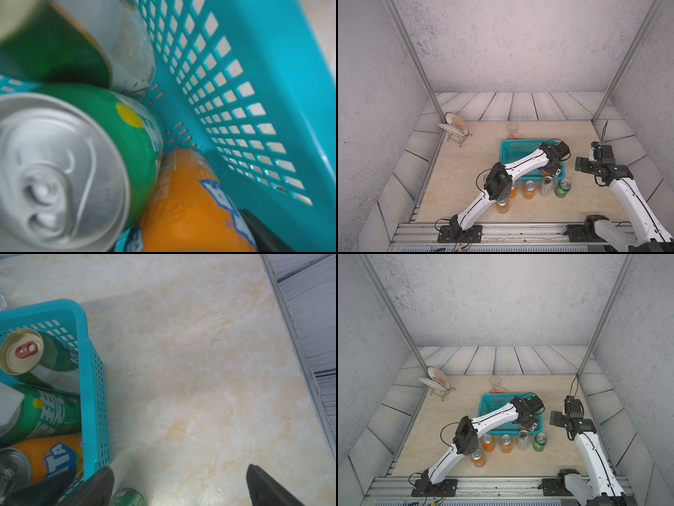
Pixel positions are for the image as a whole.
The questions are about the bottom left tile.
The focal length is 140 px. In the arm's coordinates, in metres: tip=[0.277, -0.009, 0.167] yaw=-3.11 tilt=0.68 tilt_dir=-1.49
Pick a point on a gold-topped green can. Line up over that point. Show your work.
Gold-topped green can: at (56, 356)
Where the gripper would land: (185, 438)
Error right in the image ≈ -0.157 m
Error up in the image ≈ 0.099 m
Image right, in the arm's axes = (cos(yaw), sin(yaw)) = (cos(-3.11), sin(-3.11)) = (-1.000, -0.032)
Image up, in the arm's axes = (-sin(yaw), cos(yaw)) = (0.032, -1.000)
Move = error right × image right + error up × image up = -0.157 × (-1.000, -0.032) + 0.099 × (0.032, -1.000) = (0.160, -0.094) m
New position = tip + move = (0.277, -0.009) + (0.160, -0.094) = (0.437, -0.103) m
Distance to move = √(0.160² + (-0.094)²) = 0.186 m
Lined up to begin with (within 0.02 m)? 0.186 ≥ 0.02, so no
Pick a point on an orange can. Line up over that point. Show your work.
Orange can: at (47, 450)
Where the gripper would land: (185, 438)
Error right in the image ≈ -0.157 m
Error up in the image ≈ -0.003 m
Image right, in the arm's axes = (cos(yaw), sin(yaw)) = (cos(-3.11), sin(-3.11)) = (-1.000, -0.032)
Image up, in the arm's axes = (-sin(yaw), cos(yaw)) = (0.032, -1.000)
Move = error right × image right + error up × image up = -0.157 × (-1.000, -0.032) + (-0.003) × (0.032, -1.000) = (0.157, 0.008) m
New position = tip + move = (0.277, -0.009) + (0.157, 0.008) = (0.434, -0.001) m
Distance to move = √(0.157² + 0.008²) = 0.157 m
Lined up to begin with (within 0.02 m)? 0.157 ≥ 0.02, so no
